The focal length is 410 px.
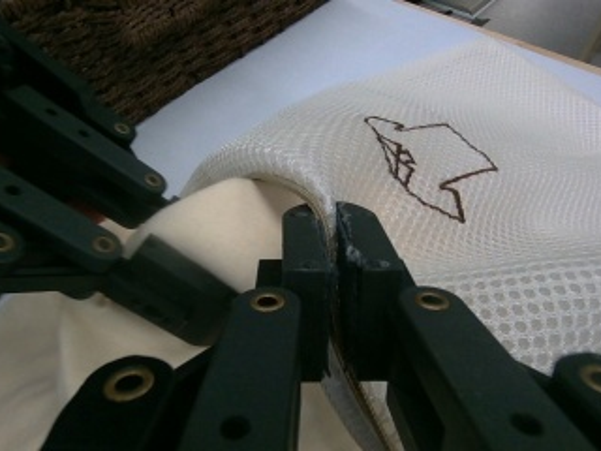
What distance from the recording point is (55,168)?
0.422ft

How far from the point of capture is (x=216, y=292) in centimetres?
10.5

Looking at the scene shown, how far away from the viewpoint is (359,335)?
0.08m

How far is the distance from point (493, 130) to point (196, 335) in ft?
0.76

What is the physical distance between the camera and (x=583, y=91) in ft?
1.00

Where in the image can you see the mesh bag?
[506,233]

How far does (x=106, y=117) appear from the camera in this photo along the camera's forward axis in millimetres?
135

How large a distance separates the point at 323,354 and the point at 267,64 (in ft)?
1.09

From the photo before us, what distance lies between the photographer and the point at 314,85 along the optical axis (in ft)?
1.11

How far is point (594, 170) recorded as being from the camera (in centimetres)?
24.6

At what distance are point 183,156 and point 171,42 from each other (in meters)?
0.09

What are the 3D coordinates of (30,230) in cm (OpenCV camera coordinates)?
(-6.6, 0.1, 9.9)

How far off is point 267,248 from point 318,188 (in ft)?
0.07

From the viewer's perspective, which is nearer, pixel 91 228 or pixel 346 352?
pixel 346 352

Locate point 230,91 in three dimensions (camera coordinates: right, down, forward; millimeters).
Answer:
(-59, -114, 345)

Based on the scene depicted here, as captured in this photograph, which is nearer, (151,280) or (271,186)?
(151,280)

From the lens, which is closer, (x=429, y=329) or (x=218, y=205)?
(x=429, y=329)

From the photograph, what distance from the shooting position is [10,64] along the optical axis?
0.381 ft
